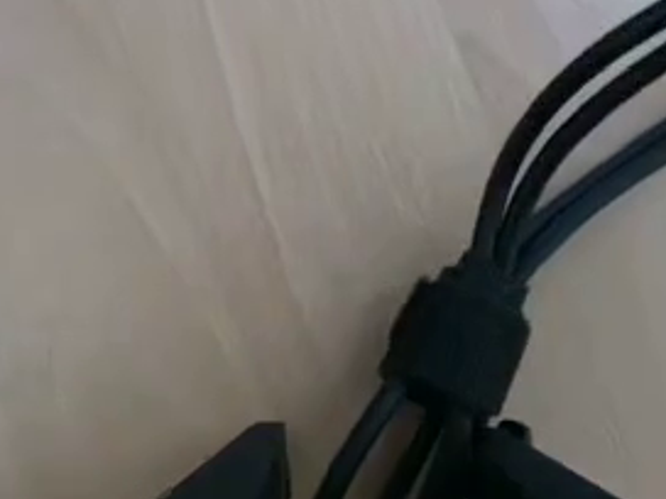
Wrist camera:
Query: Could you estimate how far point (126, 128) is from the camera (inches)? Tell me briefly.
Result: Point (126, 128) sits 4.1 in from the camera.
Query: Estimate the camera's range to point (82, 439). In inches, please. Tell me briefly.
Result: The estimated depth of point (82, 439) from the camera is 3.8 in.
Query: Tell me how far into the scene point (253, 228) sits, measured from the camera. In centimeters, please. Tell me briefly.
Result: From where the picture was taken, point (253, 228) is about 10.6 cm away.
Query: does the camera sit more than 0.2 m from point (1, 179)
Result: no
